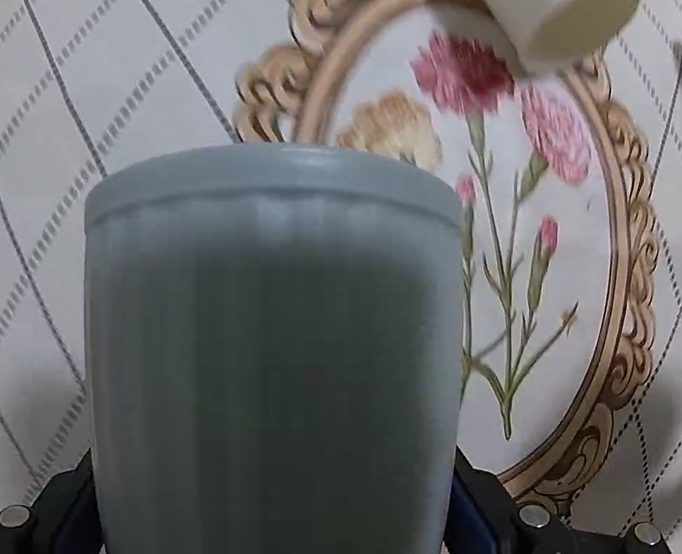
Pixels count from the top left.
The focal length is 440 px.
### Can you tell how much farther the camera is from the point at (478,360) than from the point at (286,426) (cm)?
11.1

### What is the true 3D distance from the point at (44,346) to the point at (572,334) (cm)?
23.9

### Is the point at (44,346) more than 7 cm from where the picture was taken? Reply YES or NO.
YES

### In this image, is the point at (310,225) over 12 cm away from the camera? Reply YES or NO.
NO

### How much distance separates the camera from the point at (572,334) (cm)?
17.6

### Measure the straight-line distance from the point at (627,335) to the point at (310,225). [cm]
19.0

